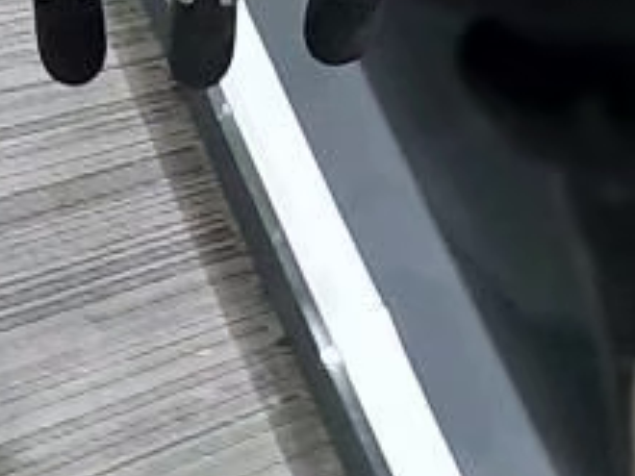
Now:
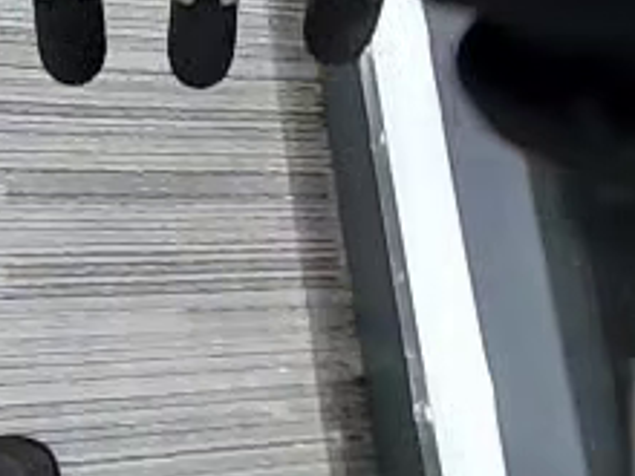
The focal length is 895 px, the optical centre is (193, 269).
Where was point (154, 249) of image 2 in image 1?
[43, 271]
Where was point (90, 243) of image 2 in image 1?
out of view
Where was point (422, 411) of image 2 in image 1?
[336, 360]
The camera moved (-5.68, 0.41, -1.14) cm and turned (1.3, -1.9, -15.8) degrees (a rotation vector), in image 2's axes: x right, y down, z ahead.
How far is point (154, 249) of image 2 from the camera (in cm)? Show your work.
Same point in image 1: (43, 271)
Lens distortion: small
Without the rotation = (43, 271) rotated by (-1.3, 1.9, 15.8) degrees = (75, 254)
Parallax in x = 75 − 154 = -79 px
Pixels from centre = 75 − 193 = -118 px
Depth = (focal length × move right − pixels from centre × move ahead) / parallax = (895 × (-5.68) − (-118) × (-1.14)) / (-79) = (-5083.6 − 134.52) / (-79) = -5218.12 / (-79) = 66.1 cm
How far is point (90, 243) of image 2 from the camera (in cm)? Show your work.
Same point in image 1: out of view, so can't triangulate
Depth by eye ≈ 65.9 cm
